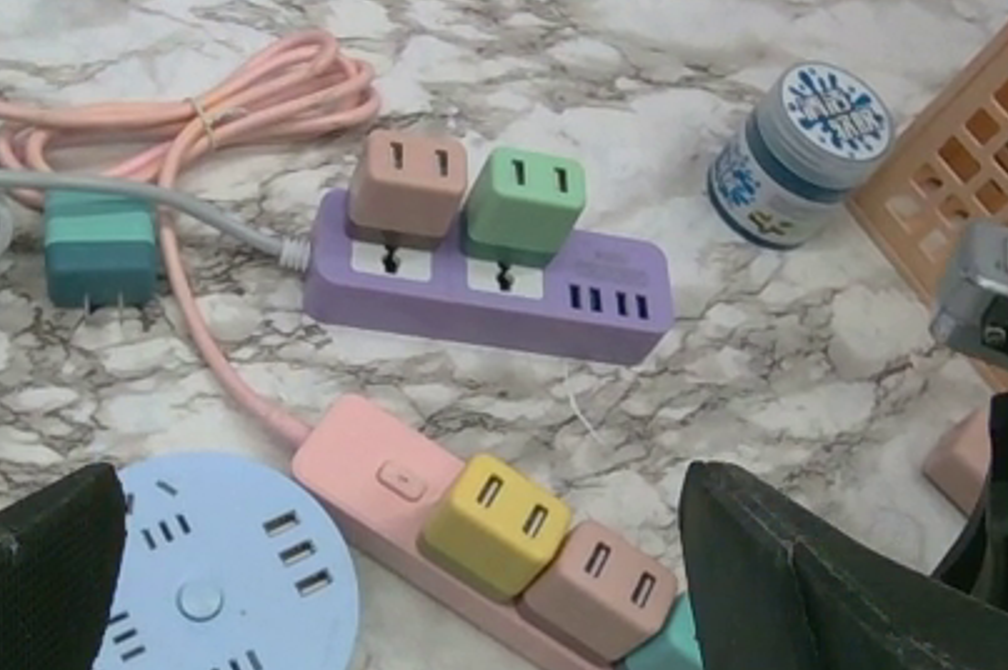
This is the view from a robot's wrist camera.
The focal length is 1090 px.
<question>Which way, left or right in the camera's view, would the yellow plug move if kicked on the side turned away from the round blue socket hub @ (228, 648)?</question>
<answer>Left</answer>
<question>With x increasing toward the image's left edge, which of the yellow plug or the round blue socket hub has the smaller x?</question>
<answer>The yellow plug</answer>
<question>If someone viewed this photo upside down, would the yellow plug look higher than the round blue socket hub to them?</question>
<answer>No</answer>
